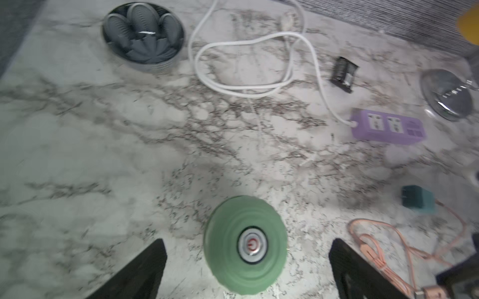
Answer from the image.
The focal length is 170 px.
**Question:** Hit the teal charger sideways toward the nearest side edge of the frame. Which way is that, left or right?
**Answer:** Right

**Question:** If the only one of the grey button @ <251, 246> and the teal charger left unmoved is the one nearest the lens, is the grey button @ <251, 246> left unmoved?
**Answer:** Yes

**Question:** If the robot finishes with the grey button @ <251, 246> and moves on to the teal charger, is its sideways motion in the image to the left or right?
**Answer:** Right

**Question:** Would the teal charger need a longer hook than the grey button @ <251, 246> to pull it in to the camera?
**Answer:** Yes

